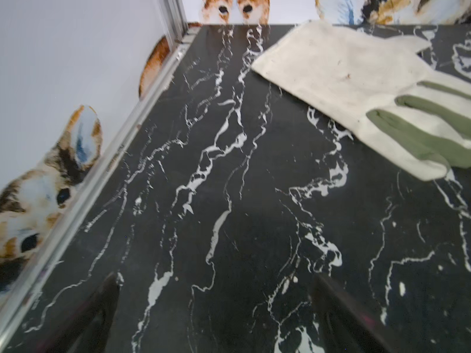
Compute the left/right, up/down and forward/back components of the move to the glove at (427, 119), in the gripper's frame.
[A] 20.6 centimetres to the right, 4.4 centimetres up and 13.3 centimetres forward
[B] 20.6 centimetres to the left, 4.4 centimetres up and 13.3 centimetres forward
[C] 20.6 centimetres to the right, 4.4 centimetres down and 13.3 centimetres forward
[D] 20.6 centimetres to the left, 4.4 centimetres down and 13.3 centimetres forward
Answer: A
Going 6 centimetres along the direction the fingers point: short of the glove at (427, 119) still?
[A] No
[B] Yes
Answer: B
